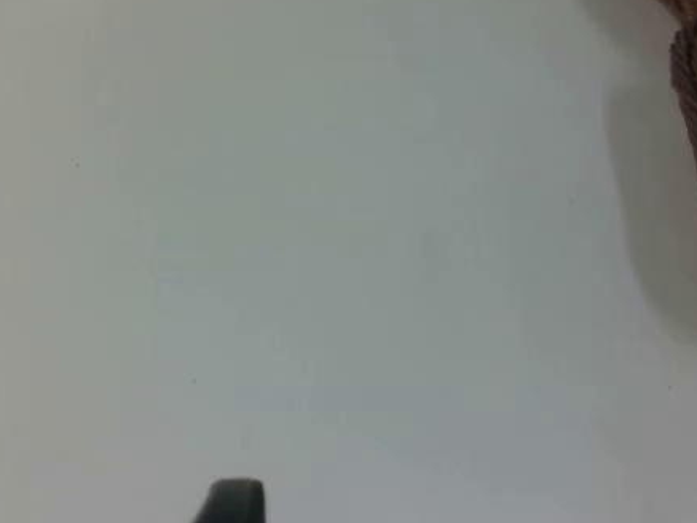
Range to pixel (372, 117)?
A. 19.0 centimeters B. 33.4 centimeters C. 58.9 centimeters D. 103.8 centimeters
C. 58.9 centimeters
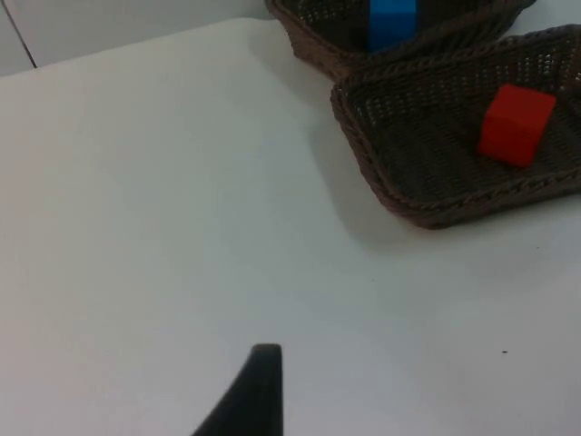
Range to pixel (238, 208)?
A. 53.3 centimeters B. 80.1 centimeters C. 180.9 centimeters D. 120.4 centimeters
A. 53.3 centimeters
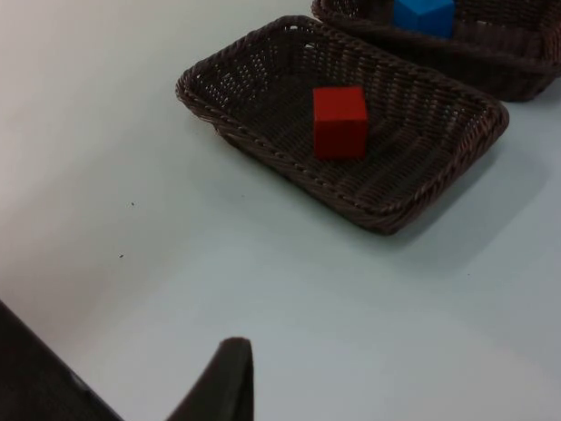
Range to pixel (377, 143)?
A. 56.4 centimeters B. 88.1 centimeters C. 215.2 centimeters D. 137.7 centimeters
A. 56.4 centimeters
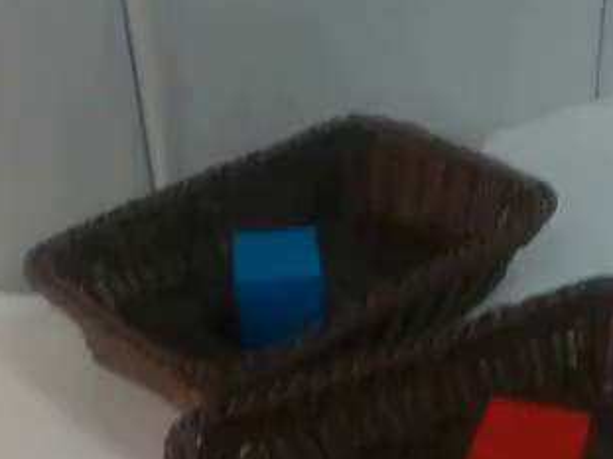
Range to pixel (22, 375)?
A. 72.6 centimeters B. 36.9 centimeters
A. 72.6 centimeters
